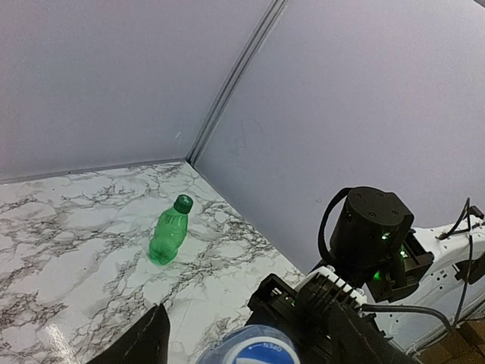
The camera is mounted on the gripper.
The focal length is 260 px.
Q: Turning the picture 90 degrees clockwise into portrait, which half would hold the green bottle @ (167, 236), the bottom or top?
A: top
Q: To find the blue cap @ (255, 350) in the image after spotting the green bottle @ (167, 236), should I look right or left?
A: right
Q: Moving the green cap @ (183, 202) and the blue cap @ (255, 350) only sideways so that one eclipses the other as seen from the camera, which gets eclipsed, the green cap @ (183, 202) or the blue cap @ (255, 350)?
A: the green cap
